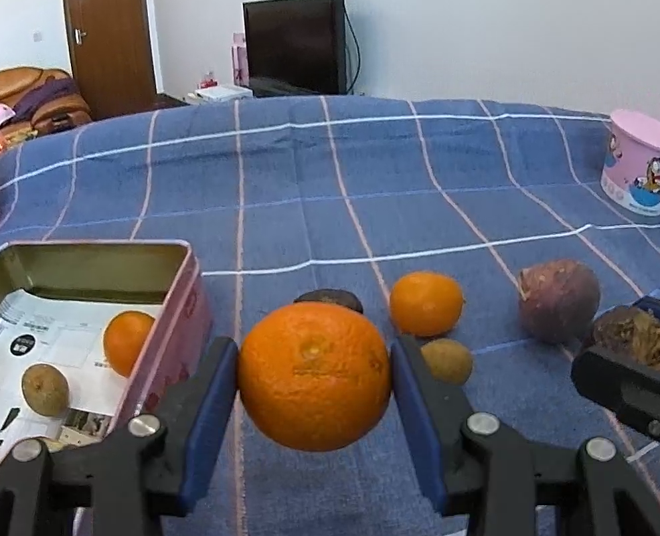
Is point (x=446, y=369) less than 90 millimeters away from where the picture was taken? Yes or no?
no
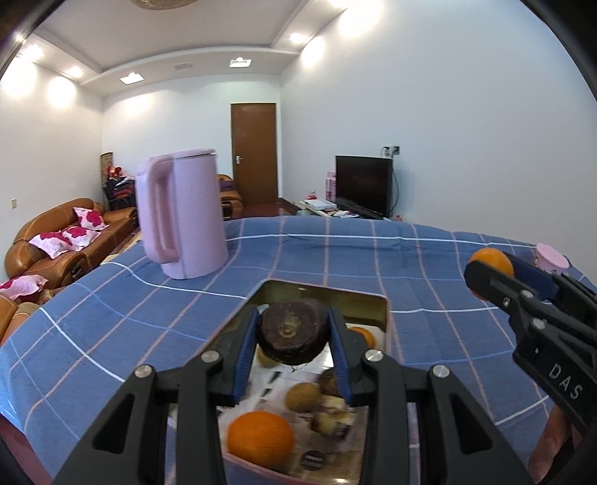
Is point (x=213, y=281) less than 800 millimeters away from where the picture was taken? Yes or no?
yes
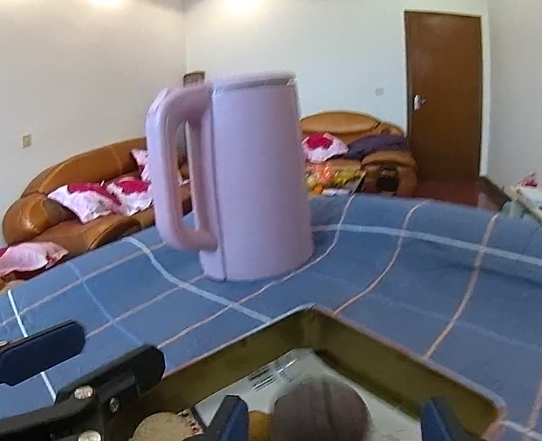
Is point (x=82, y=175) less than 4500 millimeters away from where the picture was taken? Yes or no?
yes
